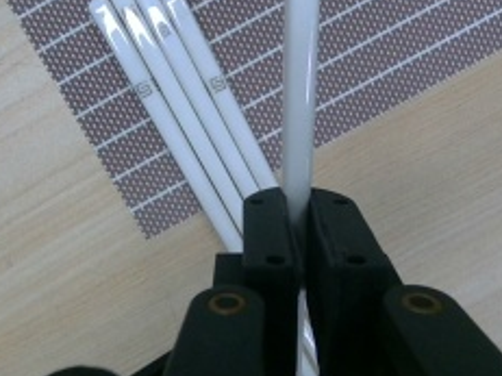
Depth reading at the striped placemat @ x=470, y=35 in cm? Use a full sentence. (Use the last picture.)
The striped placemat @ x=470, y=35 has a depth from the camera of 17.0 centimetres.
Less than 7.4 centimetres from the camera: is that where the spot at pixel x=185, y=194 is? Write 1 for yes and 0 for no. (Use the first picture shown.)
0
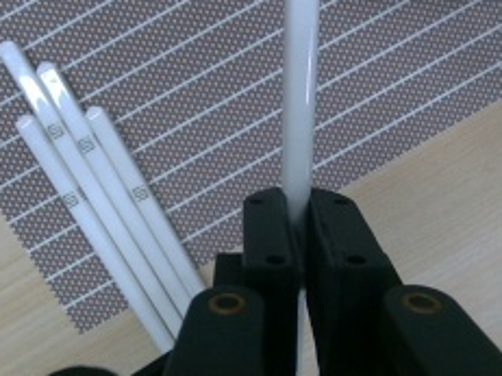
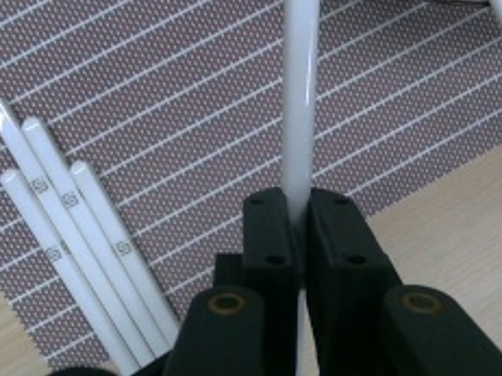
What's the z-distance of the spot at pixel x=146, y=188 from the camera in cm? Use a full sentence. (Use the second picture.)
From where the picture was taken, the spot at pixel x=146, y=188 is about 17.2 centimetres away.
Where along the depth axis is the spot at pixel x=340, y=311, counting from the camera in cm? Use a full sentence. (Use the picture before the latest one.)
By my estimate, the spot at pixel x=340, y=311 is 7.7 centimetres from the camera.
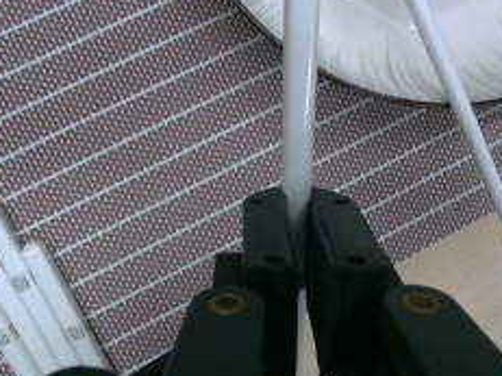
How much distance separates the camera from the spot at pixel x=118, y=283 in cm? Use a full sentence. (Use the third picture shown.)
The estimated depth of the spot at pixel x=118, y=283 from the camera is 17.4 centimetres.
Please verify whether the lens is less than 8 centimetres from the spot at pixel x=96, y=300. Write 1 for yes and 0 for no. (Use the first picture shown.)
0
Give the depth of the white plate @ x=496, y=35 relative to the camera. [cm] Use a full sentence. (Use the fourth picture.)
The depth of the white plate @ x=496, y=35 is 17.4 centimetres.
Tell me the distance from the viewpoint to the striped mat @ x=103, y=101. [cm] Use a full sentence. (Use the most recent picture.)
The depth at the striped mat @ x=103, y=101 is 17.0 centimetres.
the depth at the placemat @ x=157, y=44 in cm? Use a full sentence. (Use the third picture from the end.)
The depth at the placemat @ x=157, y=44 is 17.4 centimetres.
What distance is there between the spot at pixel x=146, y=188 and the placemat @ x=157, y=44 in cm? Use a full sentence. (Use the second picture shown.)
Measured point to point, the spot at pixel x=146, y=188 and the placemat @ x=157, y=44 are 5.3 centimetres apart.
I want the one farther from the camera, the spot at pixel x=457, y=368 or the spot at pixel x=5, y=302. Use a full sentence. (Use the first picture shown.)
Between the spot at pixel x=457, y=368 and the spot at pixel x=5, y=302, the one lying at greater depth is the spot at pixel x=5, y=302.
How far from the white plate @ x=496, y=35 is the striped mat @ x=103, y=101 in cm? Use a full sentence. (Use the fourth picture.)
The direct distance between the striped mat @ x=103, y=101 and the white plate @ x=496, y=35 works out to 14.6 centimetres.
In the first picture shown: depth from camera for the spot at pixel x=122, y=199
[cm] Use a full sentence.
From the lens, the spot at pixel x=122, y=199 is about 17.2 centimetres away.
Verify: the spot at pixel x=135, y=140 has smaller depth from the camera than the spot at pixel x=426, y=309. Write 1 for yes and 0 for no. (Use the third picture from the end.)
0
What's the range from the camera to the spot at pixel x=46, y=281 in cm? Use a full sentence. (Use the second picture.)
The spot at pixel x=46, y=281 lies at roughly 17.9 centimetres from the camera.
